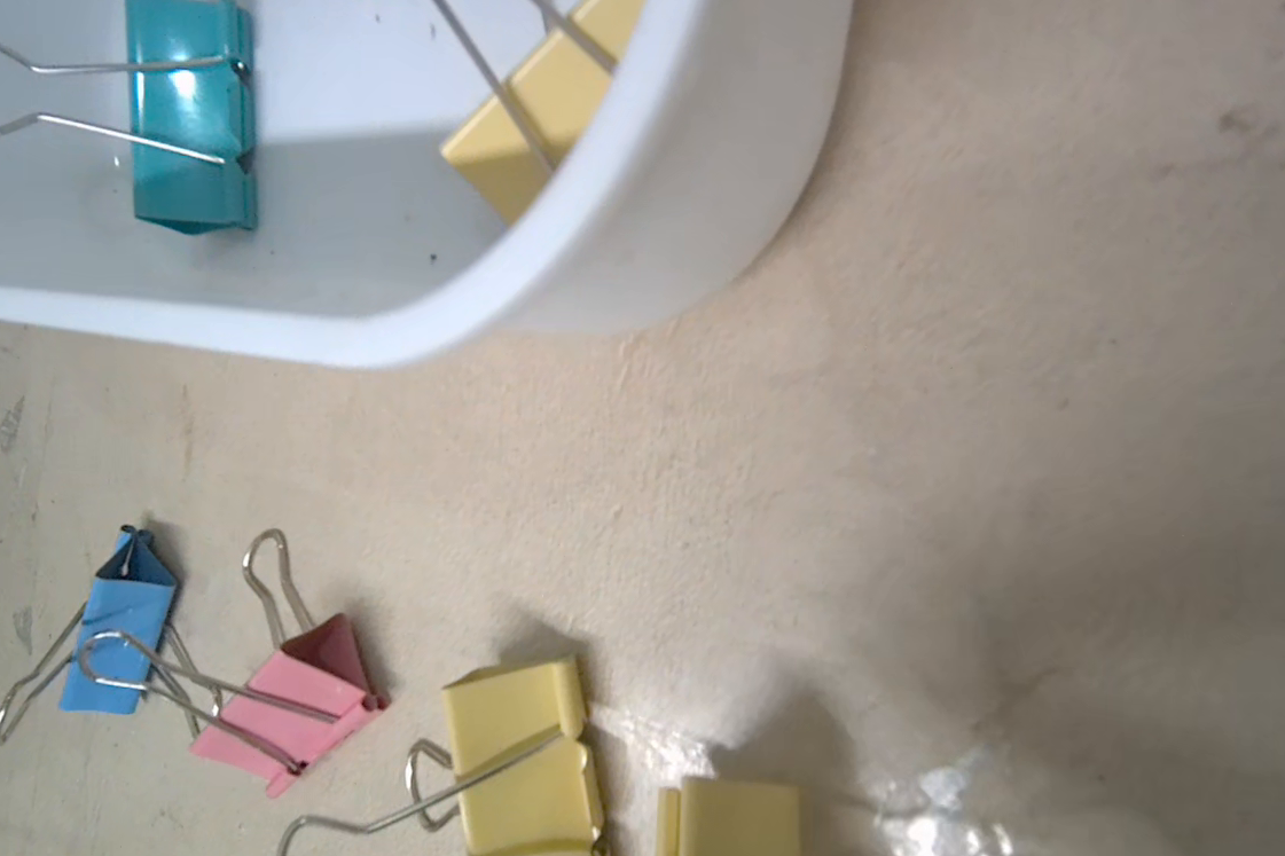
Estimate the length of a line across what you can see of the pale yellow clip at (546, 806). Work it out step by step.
Real size ≈ 2.7 cm
Endpoints: (463, 821), (599, 798)
Size in pixels = √((599 - 463)² + (821 - 798)²) = 138 px
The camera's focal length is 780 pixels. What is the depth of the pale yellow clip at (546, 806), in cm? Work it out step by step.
Depth = focal length · real size / size in pixels = 780 · 2.7 / 138 = 15.3 cm
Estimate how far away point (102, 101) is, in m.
0.23
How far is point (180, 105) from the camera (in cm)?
19.4
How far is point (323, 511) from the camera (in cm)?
20.5
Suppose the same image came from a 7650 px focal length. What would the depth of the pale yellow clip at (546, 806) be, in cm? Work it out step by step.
Depth = focal length · real size / size in pixels = 7650 · 2.7 / 138 = 149.7 cm
